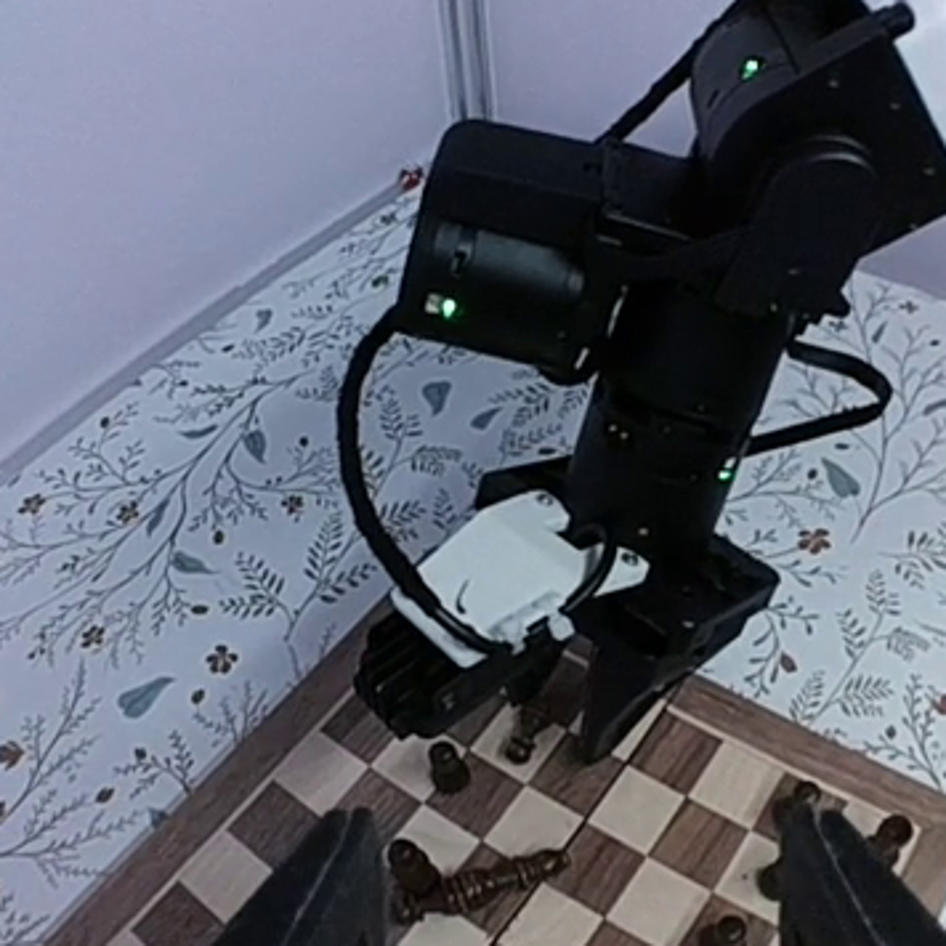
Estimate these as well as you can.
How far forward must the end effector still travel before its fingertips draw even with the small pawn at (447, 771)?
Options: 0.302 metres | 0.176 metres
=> 0.176 metres
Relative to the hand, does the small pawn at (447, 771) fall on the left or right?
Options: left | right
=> left
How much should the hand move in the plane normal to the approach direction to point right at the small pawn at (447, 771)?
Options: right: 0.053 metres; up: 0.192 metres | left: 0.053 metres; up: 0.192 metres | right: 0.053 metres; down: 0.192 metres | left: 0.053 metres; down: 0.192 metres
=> left: 0.053 metres; down: 0.192 metres
